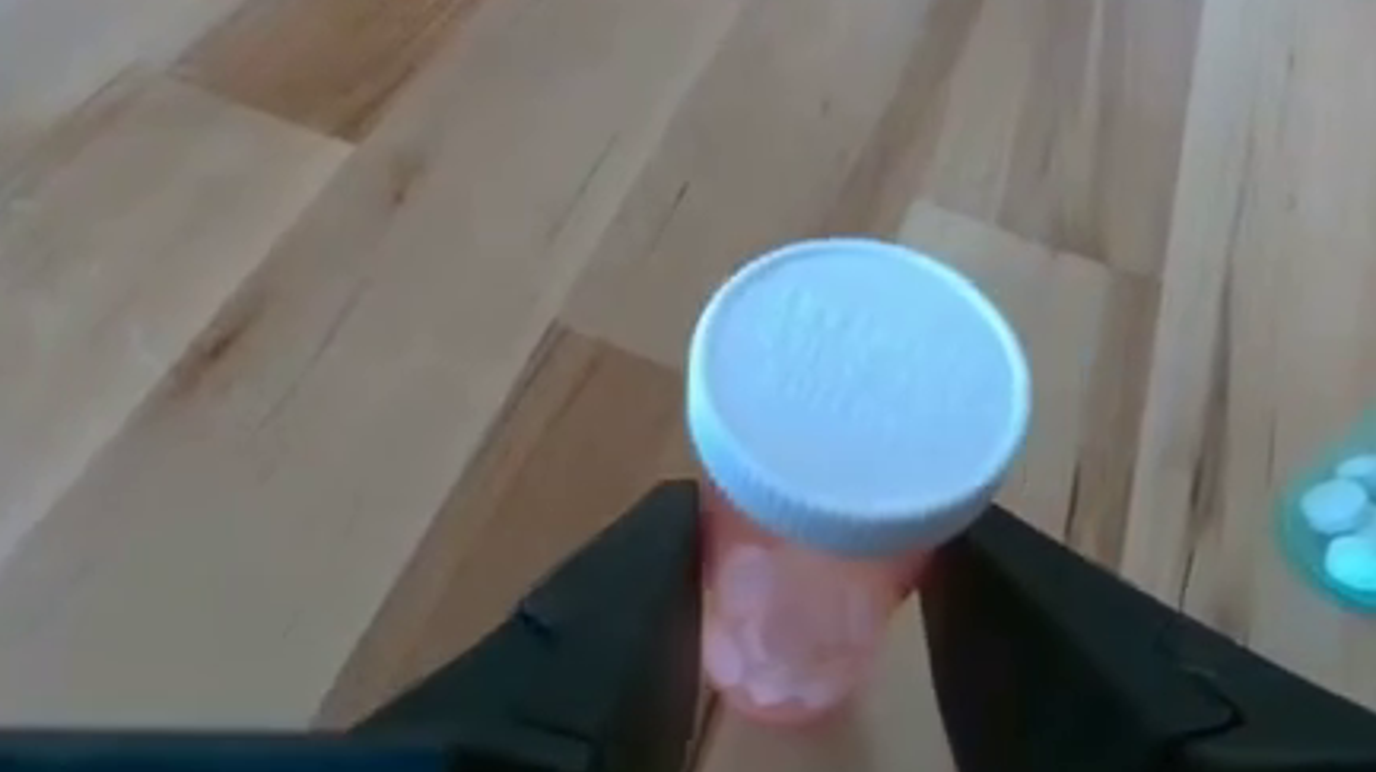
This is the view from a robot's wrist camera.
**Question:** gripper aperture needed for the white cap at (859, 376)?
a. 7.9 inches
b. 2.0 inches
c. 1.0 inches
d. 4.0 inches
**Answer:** c

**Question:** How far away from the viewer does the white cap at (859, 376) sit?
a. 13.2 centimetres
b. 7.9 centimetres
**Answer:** b

